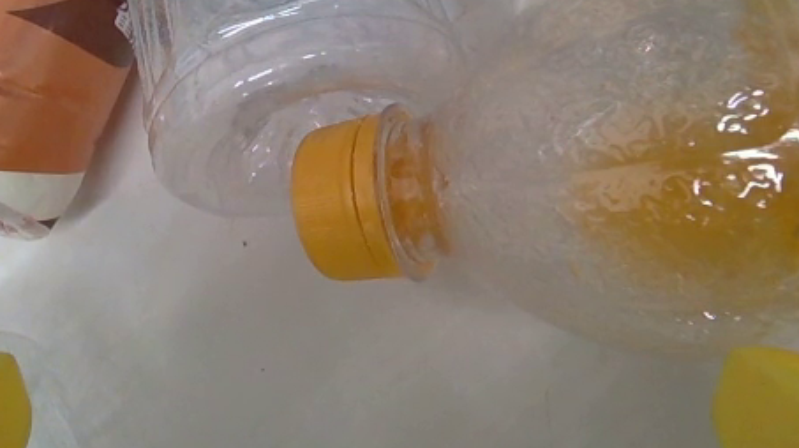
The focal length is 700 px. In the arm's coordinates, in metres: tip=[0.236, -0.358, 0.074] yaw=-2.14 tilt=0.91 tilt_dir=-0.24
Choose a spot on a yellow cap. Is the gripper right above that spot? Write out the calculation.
Yellow cap: at (343, 230)
Going straight down, the gripper lands at: (472, 395)
Error right in the image ≈ -0.009 m
Error up in the image ≈ 0.025 m
Image right, in the arm's axes = (cos(yaw), sin(yaw)) = (cos(-2.14), sin(-2.14)) = (-0.539, -0.842)
Image up, in the arm's axes = (-sin(yaw), cos(yaw)) = (0.842, -0.539)
Move = error right · image right + error up · image up = -0.009 · (-0.539, -0.842) + 0.025 · (0.842, -0.539) = (0.026, -0.006) m
New position = tip + move = (0.236, -0.358) + (0.026, -0.006) = (0.262, -0.364) m
Length of the move = √(0.026² + (-0.006)²) = 0.027 m
Lined up (within 0.02 m)? 0.027 ≥ 0.02, so no
